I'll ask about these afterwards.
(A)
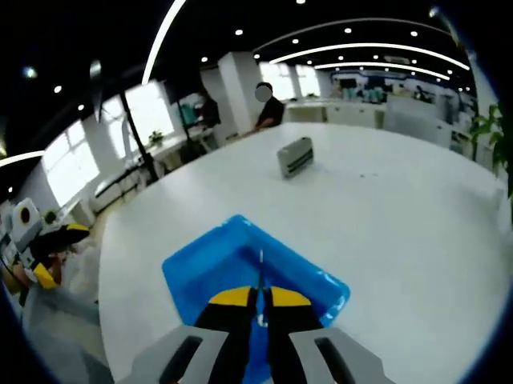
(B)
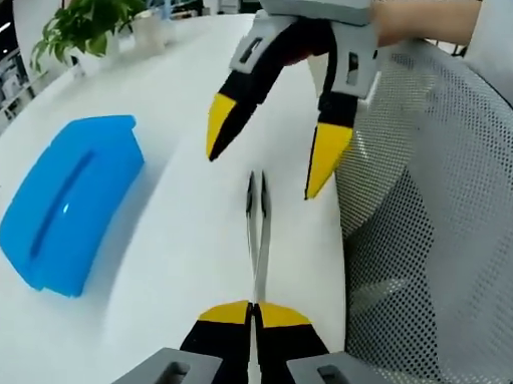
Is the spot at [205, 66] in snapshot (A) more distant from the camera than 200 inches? Nope.
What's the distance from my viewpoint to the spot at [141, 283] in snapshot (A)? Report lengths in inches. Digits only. 8.3
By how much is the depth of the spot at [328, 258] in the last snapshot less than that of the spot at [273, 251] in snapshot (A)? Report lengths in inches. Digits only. 1.3
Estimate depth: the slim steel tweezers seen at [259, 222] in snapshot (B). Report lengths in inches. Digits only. 6.4
